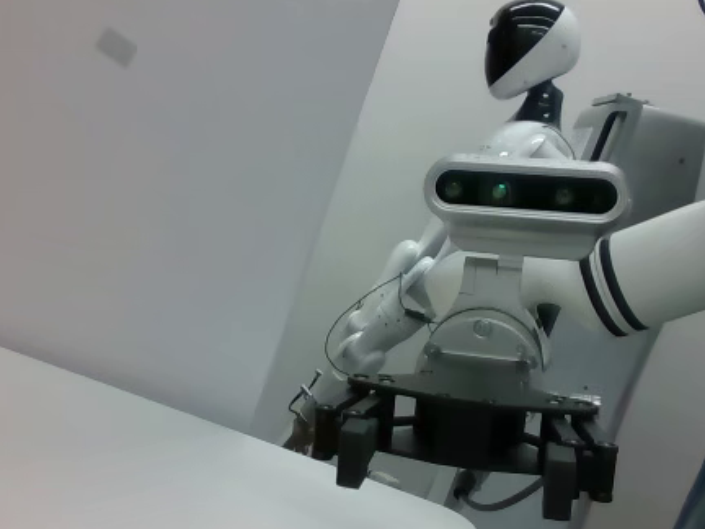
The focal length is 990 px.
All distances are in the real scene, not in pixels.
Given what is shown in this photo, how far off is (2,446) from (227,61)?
14.09 inches

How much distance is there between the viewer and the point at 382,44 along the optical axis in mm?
805

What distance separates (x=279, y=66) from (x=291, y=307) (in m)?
0.197

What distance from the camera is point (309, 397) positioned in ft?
6.838

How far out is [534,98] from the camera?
2.056 metres

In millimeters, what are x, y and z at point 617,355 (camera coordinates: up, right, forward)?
(-183, 527, 2031)

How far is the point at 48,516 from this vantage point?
53.5 cm

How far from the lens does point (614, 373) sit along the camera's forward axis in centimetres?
203.3

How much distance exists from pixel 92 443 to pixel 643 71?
224.7 centimetres

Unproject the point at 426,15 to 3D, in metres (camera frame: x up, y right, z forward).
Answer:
(0.636, 0.187, 2.606)

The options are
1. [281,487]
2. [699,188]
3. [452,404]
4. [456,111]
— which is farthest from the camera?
[456,111]

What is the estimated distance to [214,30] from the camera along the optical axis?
796 mm

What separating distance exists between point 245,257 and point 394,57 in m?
1.884

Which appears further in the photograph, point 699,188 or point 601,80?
point 601,80

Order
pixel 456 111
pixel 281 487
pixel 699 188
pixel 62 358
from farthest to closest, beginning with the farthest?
pixel 456 111, pixel 699 188, pixel 62 358, pixel 281 487

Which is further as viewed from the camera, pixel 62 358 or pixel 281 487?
pixel 62 358

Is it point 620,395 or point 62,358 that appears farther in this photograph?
point 620,395

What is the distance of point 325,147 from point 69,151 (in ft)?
0.685

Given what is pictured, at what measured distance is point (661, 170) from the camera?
1.995 metres

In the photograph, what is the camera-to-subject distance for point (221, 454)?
2.399ft

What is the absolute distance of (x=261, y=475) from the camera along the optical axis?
71.9cm

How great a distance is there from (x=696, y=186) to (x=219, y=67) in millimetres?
1411

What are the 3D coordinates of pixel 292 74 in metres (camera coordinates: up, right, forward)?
(0.152, -0.048, 0.803)
